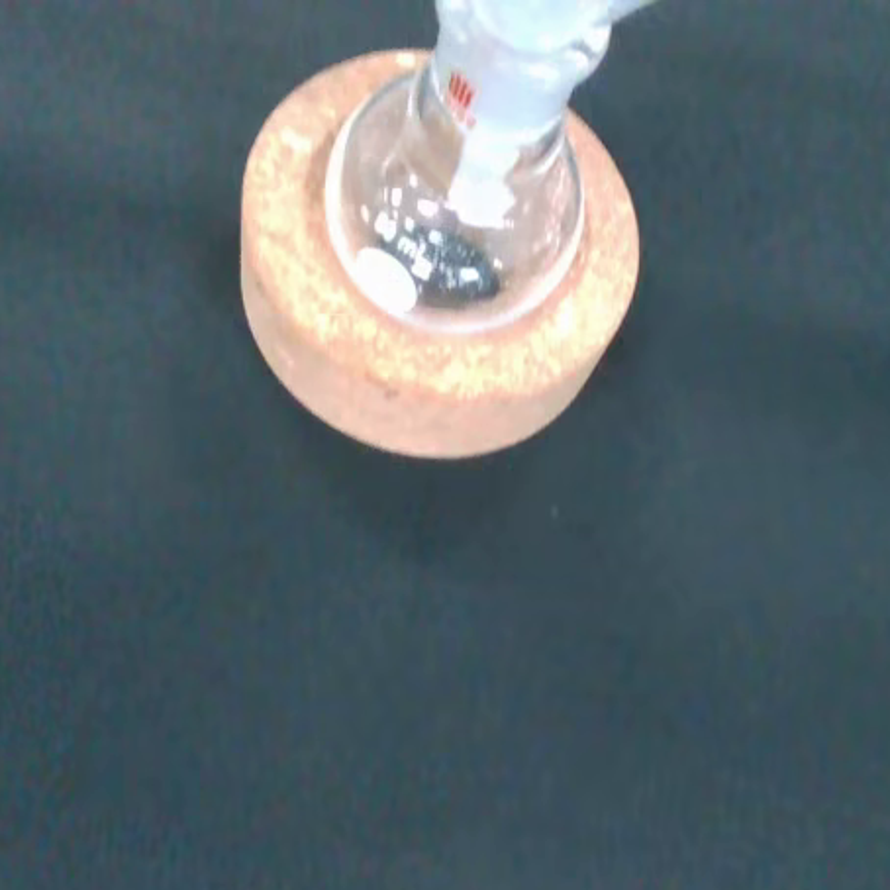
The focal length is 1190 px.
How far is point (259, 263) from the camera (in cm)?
22.5
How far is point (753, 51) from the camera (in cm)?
31.3
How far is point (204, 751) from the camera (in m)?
0.218
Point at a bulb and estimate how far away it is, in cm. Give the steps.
Pixel: (451, 191)
Edge pixels: (334, 148), (579, 181)
Apparent size = sqrt((579 - 334)^2 + (181 - 148)^2) = 247 px
True size ≈ 4.7 cm
Distance from the camera = focal length * true size / apparent size = 1190 * 4.7 / 247 = 22.6 cm
